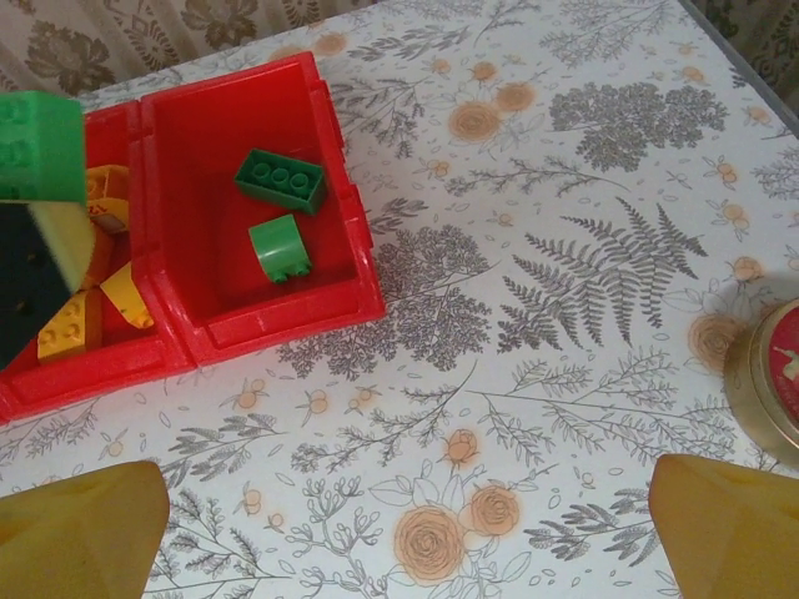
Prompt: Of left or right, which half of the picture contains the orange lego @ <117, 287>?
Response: left

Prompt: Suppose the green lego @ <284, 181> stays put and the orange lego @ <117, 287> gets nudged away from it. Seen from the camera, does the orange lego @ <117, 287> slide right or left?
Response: left

